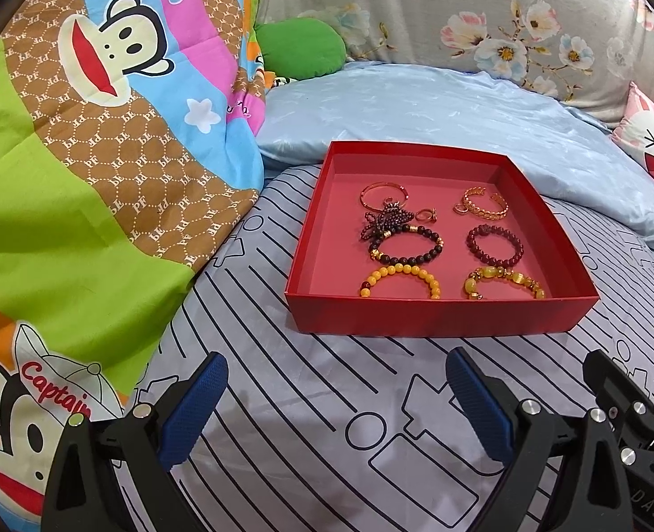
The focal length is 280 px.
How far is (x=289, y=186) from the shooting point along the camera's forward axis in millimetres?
341

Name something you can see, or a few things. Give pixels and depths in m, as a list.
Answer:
- striped sheet [316, 384]: 0.174 m
- red tray [442, 314]: 0.162 m

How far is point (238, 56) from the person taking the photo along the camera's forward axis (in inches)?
16.30

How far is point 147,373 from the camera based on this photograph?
180mm

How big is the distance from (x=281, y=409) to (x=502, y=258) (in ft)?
0.785

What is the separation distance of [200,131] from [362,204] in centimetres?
24.3

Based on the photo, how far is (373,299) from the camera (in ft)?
0.520

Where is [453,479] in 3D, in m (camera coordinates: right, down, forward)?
(0.077, 0.131, 0.118)

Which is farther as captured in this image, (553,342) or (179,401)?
(553,342)

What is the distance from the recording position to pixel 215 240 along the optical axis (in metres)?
0.266

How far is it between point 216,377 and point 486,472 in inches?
6.67

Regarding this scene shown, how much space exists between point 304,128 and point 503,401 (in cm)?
42.1

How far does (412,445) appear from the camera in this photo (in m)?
0.139

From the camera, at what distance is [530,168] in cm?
29.4

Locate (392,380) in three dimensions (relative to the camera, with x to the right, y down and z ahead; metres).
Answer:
(0.044, 0.077, 0.170)

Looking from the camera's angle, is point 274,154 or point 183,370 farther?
point 274,154

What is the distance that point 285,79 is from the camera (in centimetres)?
70.8

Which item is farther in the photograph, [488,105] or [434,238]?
[488,105]
